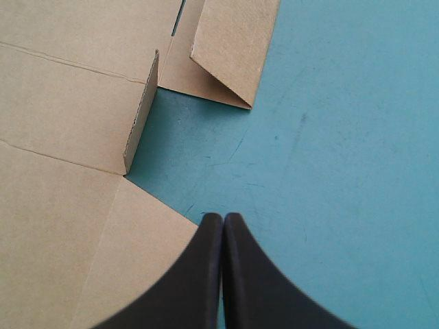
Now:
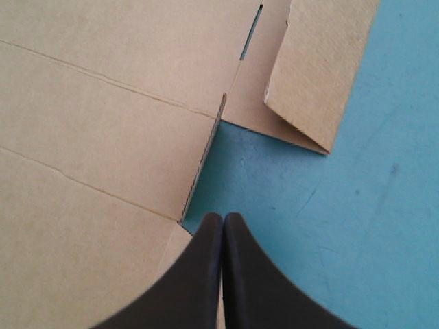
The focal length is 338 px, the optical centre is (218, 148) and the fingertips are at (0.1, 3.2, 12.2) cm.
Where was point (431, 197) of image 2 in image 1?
[333, 136]
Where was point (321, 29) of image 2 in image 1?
[235, 2]
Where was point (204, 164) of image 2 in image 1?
[145, 125]
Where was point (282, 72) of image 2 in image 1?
[204, 34]
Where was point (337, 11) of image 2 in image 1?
out of view
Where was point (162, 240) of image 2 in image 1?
[109, 193]
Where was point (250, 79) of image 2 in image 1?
[181, 51]
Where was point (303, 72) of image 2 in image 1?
[222, 36]
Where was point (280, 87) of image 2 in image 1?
[204, 46]
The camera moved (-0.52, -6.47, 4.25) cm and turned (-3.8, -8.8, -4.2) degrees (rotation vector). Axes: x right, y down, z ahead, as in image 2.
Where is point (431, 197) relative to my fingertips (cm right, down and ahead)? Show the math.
Same point in image 1: (333, 136)
Lens distortion: small
With the camera's turn undone = (333, 136) rotated by (3.8, 8.8, 4.2) degrees = (397, 123)
Shift in y = 123 − 197 = -74 px
Pixels from centre = 123 − 148 = -25 px
Depth = (focal length × move down − pixels from centre × move ahead) ÷ shift = (338 × (-6.47) − (-25) × 4.25) ÷ (-74) = (-2186.86 − (-106.25)) ÷ (-74) = -2080.61 ÷ (-74) = 28.1 cm
Right of the camera ≈ 17.4 cm
Down from the camera ≈ 4.0 cm
Offset = (right, down, depth) − fingertips = (17.4, 4.0, 28.1) − (0.1, 3.2, 12.2) = (17.3, 0.8, 15.9) cm
Is that point where the fingertips would close? no
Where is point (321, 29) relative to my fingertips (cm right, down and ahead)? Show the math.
Same point in image 1: (235, 2)
Lens distortion: small
With the camera's turn undone = (235, 2) rotated by (3.8, 8.8, 4.2) degrees = (301, -25)
Shift in y = -25 − 29 = -54 px
Pixels from centre = -25 − 148 = -173 px
Depth = (focal length × move down − pixels from centre × move ahead) ÷ shift = (338 × (-6.47) − (-173) × 4.25) ÷ (-54) = (-2186.86 − (-735.25)) ÷ (-54) = -1451.61 ÷ (-54) = 26.9 cm
Right of the camera ≈ 8.1 cm
Down from the camera ≈ -9.4 cm
Offset = (right, down, depth) − fingertips = (8.1, -9.4, 26.9) − (0.1, 3.2, 12.2) = (8.0, -12.6, 14.7) cm
Is that point where the fingertips would close? no
